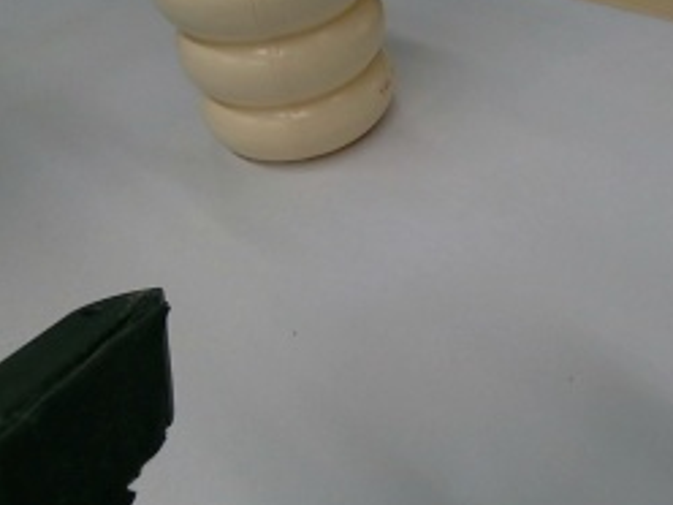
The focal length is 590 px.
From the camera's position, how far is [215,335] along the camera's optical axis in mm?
241

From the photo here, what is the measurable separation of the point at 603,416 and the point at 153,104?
12.25 inches

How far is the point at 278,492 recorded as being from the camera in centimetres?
19.1

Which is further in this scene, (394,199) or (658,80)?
(658,80)

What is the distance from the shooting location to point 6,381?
0.067 metres

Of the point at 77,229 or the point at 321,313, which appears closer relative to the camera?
the point at 321,313

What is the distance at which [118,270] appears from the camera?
0.279m

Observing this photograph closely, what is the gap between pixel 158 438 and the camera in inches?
3.40

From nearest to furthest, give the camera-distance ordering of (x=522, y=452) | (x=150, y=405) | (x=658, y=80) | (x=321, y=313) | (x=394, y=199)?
1. (x=150, y=405)
2. (x=522, y=452)
3. (x=321, y=313)
4. (x=394, y=199)
5. (x=658, y=80)

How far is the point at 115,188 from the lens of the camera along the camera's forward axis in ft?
1.059

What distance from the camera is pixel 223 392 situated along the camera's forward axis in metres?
0.222

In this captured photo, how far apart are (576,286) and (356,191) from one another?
11.2cm

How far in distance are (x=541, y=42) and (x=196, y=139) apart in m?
0.209

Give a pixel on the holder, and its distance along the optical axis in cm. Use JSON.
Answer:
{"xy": [272, 52], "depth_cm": 26.2}

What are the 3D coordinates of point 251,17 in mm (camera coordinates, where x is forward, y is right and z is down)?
(248, -34, -96)

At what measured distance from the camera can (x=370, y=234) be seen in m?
0.262

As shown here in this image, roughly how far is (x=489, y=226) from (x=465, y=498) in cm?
11.8

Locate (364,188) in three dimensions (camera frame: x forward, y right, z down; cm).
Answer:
(28.3, 1.4, -3.0)
